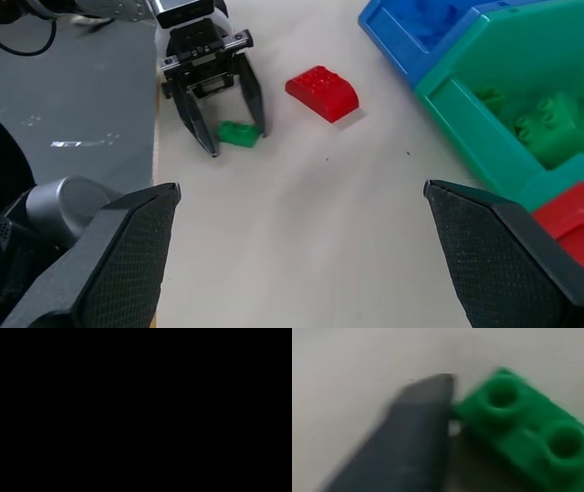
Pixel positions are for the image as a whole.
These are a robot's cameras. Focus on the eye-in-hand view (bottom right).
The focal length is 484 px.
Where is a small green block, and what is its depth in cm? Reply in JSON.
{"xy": [538, 442], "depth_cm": 9.4}
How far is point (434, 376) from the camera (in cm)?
11.4
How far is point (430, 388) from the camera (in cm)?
10.5
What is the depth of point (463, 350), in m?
0.126
